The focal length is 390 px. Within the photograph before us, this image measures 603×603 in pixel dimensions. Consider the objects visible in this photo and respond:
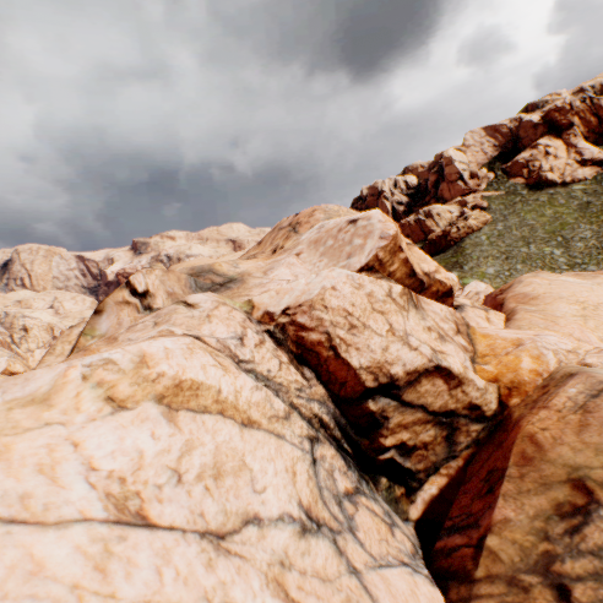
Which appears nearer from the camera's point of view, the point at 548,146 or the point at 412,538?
the point at 412,538

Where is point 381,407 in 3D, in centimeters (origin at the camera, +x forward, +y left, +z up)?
(1321, -272, -366)

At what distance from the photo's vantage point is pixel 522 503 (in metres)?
9.73

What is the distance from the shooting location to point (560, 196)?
6685cm

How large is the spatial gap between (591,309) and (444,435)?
1383 cm

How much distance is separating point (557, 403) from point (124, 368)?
12.2 metres

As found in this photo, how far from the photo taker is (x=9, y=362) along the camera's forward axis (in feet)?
224

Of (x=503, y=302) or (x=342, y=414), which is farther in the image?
(x=503, y=302)

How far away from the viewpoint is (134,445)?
7491 mm

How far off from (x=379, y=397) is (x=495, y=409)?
4344mm

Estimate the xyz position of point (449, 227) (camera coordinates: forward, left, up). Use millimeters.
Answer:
(67816, -24589, 12038)

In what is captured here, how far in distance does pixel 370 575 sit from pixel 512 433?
6333 millimetres

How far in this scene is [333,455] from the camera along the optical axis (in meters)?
12.3

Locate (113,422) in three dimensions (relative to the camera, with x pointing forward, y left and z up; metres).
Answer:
(7.77, 3.89, -2.51)

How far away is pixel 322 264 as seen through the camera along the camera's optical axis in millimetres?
19233

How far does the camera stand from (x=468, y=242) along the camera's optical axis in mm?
64530

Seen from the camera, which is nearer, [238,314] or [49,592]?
[49,592]

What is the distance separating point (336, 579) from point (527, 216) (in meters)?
70.3

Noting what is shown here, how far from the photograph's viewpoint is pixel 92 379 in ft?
26.3

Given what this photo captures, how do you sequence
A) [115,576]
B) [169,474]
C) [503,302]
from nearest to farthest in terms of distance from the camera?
[115,576] → [169,474] → [503,302]

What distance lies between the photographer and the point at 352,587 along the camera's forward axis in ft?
25.7

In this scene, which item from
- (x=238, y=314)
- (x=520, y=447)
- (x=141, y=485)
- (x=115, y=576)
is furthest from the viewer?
(x=238, y=314)

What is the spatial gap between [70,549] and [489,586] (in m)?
8.66
